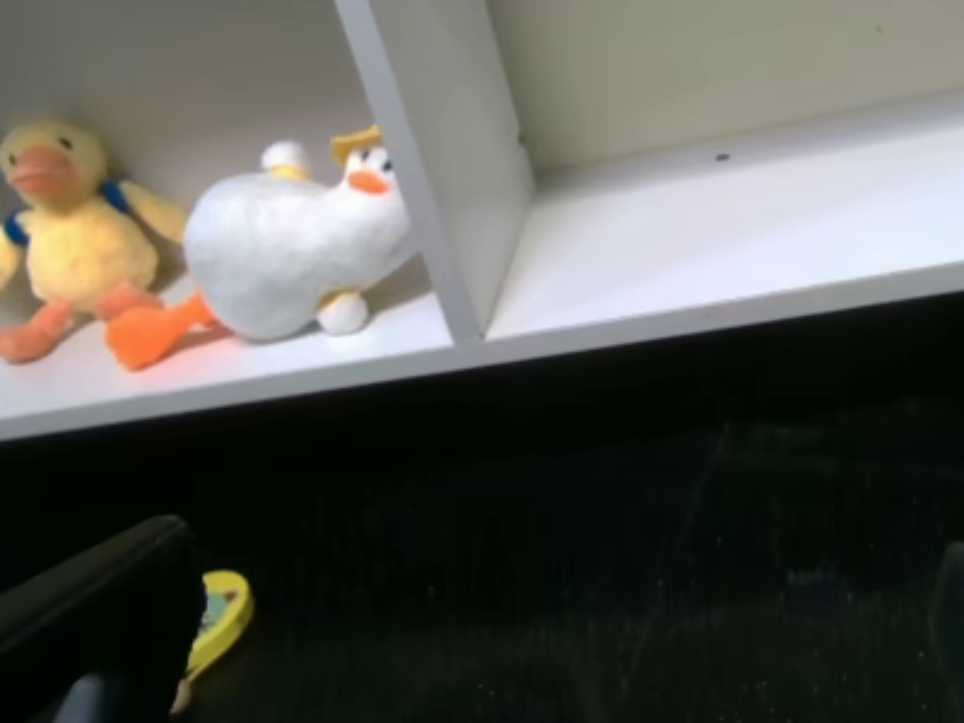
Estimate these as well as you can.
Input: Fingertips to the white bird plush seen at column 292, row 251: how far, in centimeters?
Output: 27.5 cm
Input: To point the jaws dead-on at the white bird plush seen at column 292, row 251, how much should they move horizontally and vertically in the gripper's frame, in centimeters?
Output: Left: 12.7 cm; down: 7.1 cm
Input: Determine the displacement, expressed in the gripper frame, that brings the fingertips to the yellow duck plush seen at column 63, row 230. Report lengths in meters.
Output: Left: 0.287 m; down: 0.098 m; forward: 0.317 m
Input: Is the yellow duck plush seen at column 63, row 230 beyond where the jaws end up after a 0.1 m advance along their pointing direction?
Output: Yes
